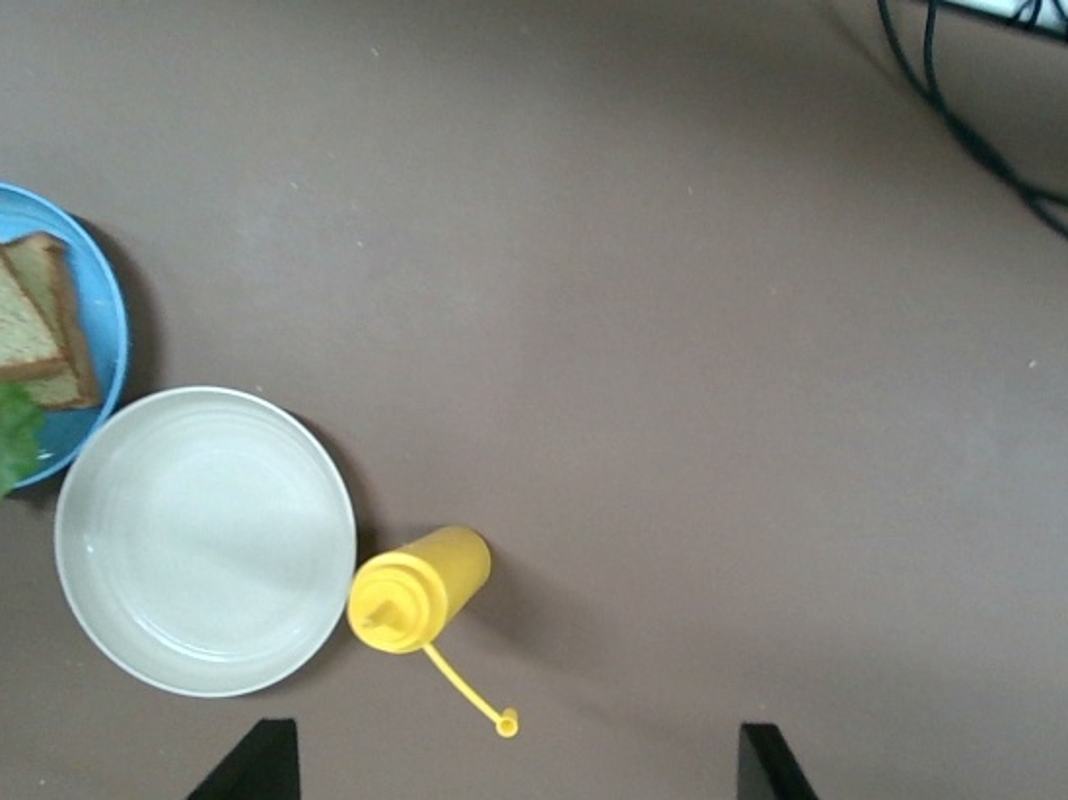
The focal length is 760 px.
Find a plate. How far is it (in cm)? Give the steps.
Pixel: (205, 512)
Endpoints: (205, 388), (205, 695)
Size in the image = 695 - 388 = 307 px
True size ≈ 19.7 cm
Depth = focal length × true size / size in the image = 760 × 19.7 / 307 = 48.8 cm
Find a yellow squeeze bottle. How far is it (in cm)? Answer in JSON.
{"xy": [407, 590], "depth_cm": 34.3}
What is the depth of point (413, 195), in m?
0.48
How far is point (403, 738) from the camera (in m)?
0.50
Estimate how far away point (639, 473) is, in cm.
47.5
